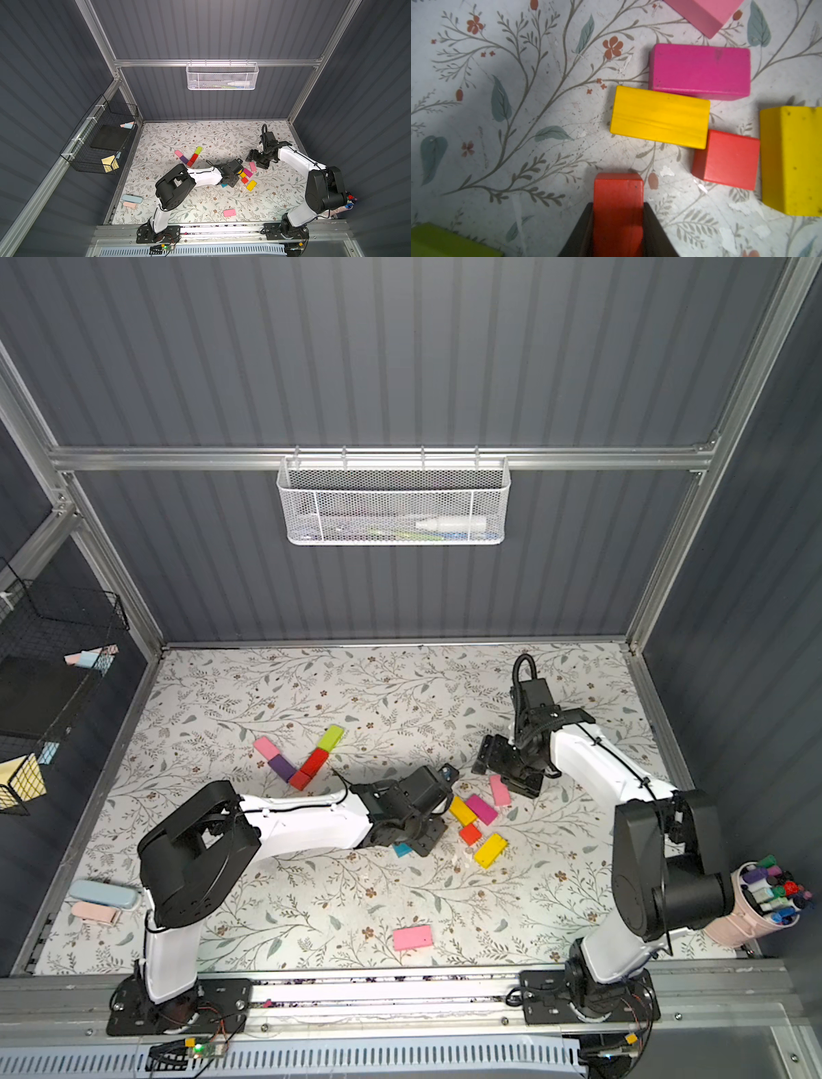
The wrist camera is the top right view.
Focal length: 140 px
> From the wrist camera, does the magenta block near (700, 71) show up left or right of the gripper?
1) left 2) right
2
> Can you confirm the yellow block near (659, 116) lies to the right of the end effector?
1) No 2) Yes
2
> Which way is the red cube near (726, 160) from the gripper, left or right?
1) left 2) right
2
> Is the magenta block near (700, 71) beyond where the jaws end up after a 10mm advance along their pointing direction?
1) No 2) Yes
2
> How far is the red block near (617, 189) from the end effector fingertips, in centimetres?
2.1cm
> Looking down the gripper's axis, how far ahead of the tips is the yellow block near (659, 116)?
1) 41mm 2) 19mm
2
